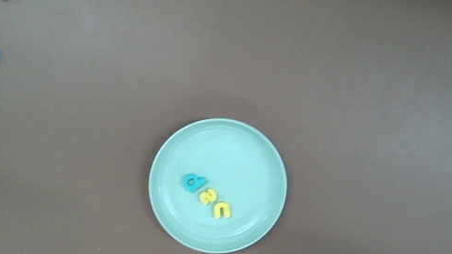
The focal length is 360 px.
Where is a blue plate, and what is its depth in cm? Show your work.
Pixel: (228, 152)
Edge pixels: (149, 186), (286, 186)
Size in the image = 286 - 149 = 137 px
Actual size ≈ 20.0 cm
Depth = focal length * actual size / size in the image = 360 * 20.0 / 137 = 52.6 cm
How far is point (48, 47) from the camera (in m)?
0.517
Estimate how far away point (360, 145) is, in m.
0.534
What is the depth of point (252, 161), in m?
0.533
